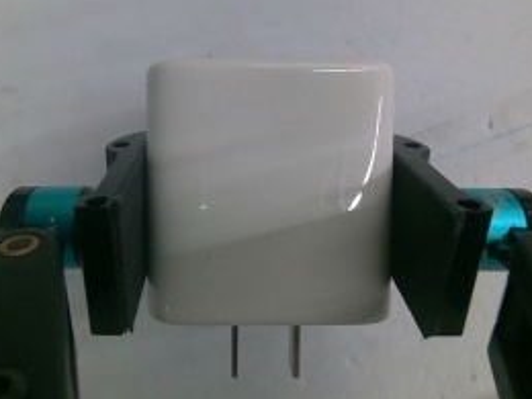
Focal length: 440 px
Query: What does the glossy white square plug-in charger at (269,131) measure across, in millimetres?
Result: around 47 mm
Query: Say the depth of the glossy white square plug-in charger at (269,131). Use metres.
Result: around 0.085 m
